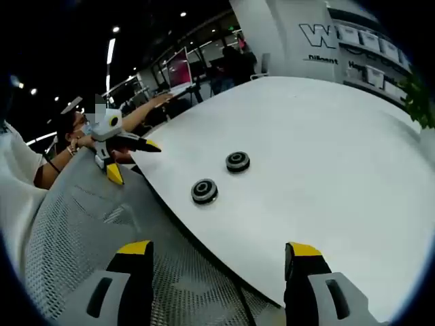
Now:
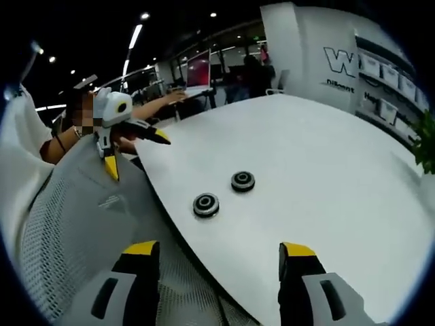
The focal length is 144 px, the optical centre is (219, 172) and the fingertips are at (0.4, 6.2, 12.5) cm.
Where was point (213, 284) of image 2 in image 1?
[229, 273]
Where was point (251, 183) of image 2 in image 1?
[246, 161]
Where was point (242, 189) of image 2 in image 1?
[237, 169]
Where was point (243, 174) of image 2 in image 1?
[237, 155]
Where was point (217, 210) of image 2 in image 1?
[215, 194]
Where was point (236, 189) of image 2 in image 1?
[232, 170]
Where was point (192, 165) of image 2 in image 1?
[186, 157]
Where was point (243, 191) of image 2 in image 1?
[239, 170]
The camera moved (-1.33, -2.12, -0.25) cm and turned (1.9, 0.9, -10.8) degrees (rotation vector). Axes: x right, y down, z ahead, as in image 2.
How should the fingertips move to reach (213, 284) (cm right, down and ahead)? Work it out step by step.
Same point in image 1: (229, 273)
Lens distortion: too large to triangulate
Depth ≈ 15.3 cm
Right of the camera ≈ -0.8 cm
Down from the camera ≈ 15.3 cm
From the fingertips = (right, down, depth) - fingertips = (-0.8, 15.3, 15.3) - (0.4, 6.2, 12.5) = (-1.2, 9.1, 2.8) cm
Is that point where the fingertips would close? no
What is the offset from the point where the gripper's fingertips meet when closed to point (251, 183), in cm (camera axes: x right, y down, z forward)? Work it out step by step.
Same point in image 1: (246, 161)
Lens distortion: small
Corrected for the turn = (246, 161) rotated by (-1.9, -0.9, 10.8) degrees = (245, 171)
Disparity in y = 171 - 183 = -12 px
Pixels from centre = 171 - 172 = -1 px
Depth = (focal length * move down - pixels from centre * move ahead) / disparity = (144 * (-2.12) - (-1) * (-0.25)) / (-12) = (-305.28 - 0.25) / (-12) = -305.53 / (-12) = 25.5 cm
Right of the camera ≈ 5.8 cm
Down from the camera ≈ 1.9 cm
From the fingertips = (right, down, depth) - fingertips = (5.8, 1.9, 25.5) - (0.4, 6.2, 12.5) = (5.4, -4.3, 13.0) cm
Is that point where the fingertips would close? no
